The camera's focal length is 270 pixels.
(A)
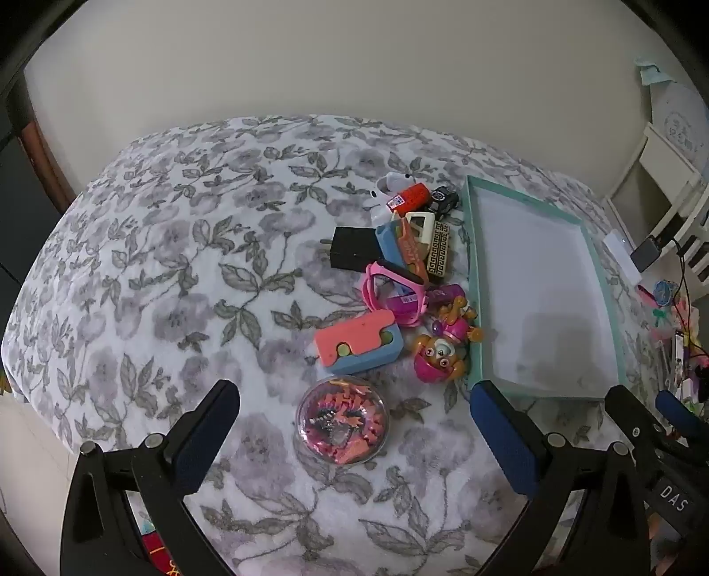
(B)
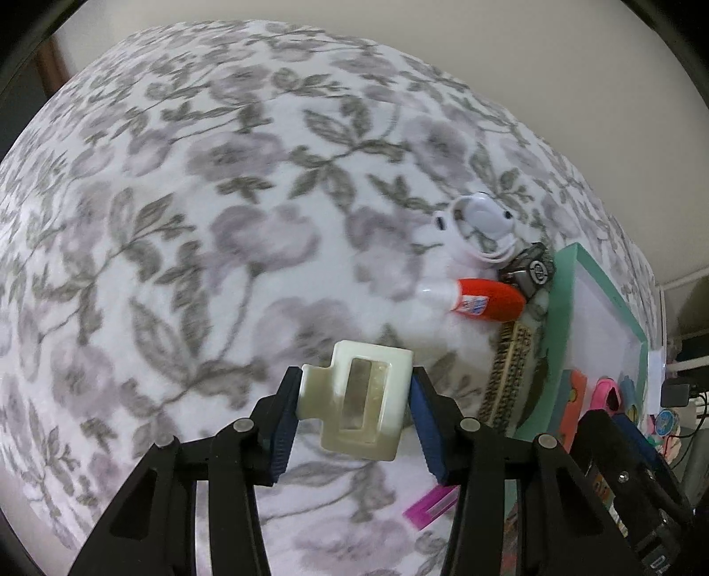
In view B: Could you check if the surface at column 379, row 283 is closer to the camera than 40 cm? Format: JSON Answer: {"value": true}
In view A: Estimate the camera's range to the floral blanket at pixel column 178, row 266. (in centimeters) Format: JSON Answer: {"value_cm": 31.0}
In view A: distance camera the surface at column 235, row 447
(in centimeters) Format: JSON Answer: {"value_cm": 21.4}
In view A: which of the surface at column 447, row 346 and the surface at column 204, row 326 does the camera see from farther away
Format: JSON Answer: {"value": "surface at column 204, row 326"}
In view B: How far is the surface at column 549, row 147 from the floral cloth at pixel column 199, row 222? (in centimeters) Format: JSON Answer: {"value_cm": 42.9}
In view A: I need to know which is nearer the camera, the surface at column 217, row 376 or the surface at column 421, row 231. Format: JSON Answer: {"value": "surface at column 217, row 376"}
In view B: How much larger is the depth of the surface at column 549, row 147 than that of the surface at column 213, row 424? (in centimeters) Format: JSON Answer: {"value_cm": 13.6}
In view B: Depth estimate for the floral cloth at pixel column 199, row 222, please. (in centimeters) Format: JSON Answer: {"value_cm": 14.8}
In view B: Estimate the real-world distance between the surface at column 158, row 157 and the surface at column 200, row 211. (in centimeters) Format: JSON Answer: {"value_cm": 7.8}
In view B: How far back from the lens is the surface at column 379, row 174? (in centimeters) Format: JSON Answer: {"value_cm": 18.2}
